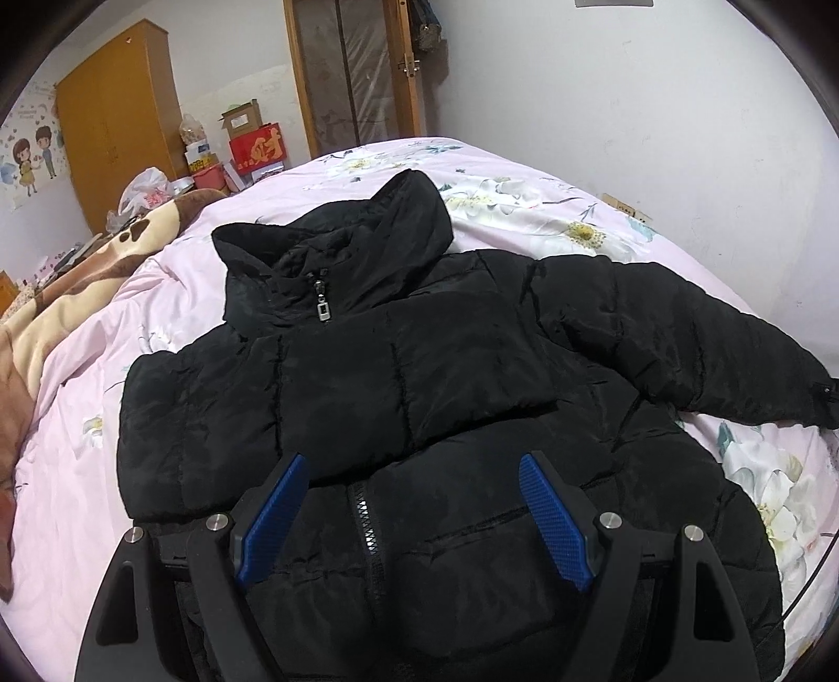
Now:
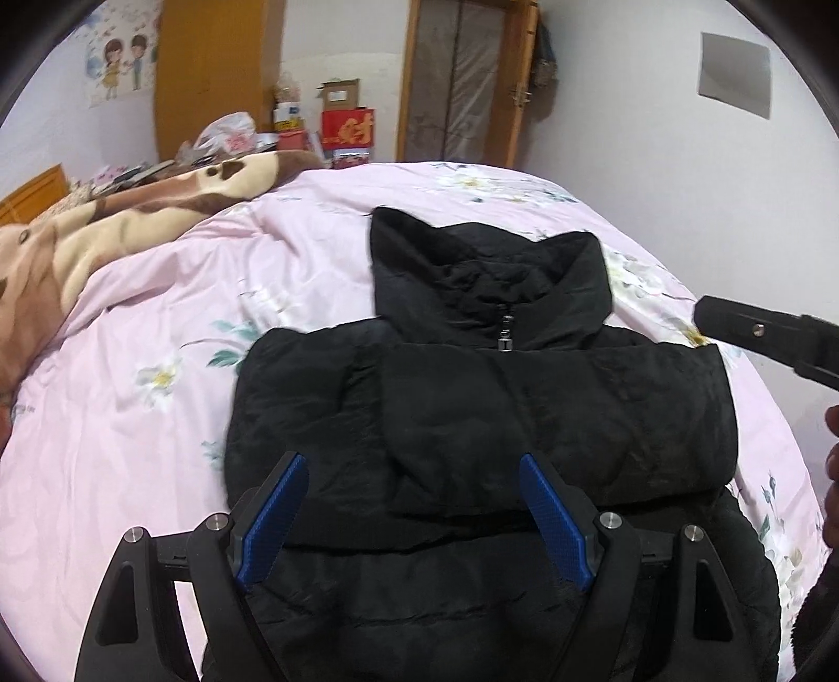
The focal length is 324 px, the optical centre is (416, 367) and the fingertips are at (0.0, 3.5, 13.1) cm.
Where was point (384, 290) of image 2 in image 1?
[230, 298]
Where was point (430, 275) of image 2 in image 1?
[256, 271]
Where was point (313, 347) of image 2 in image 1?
[154, 363]
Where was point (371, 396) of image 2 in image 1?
[192, 391]
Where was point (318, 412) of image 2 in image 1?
[160, 412]
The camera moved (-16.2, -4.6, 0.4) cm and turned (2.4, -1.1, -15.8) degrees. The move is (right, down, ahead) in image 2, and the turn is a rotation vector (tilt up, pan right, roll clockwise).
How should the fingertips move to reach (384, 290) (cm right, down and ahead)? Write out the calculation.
Match in image 1: (230, 298)
Lens distortion: too large to triangulate
Depth by eye ~ 35.5 cm
Right of the camera = (x - centre x) * depth / focal length = (384 - 416) * 35.5 / 324 = -3.5 cm
Down from the camera = (y - centre y) * depth / focal length = (290 - 367) * 35.5 / 324 = -8.4 cm
Offset = (right, down, depth) - fingertips = (-3.5, -8.4, 35.5) - (0.0, 3.5, 13.1) = (-3.5, -11.9, 22.4) cm
Between the fingers? no
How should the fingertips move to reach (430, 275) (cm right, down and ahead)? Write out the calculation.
Match in image 1: (256, 271)
Lens distortion: too large to triangulate
Depth by eye ~ 34.4 cm
Right of the camera ~ 1.5 cm
Down from the camera ~ -10.0 cm
Offset = (right, down, depth) - fingertips = (1.5, -10.0, 34.4) - (0.0, 3.5, 13.1) = (1.5, -13.5, 21.3) cm
Between the fingers? no
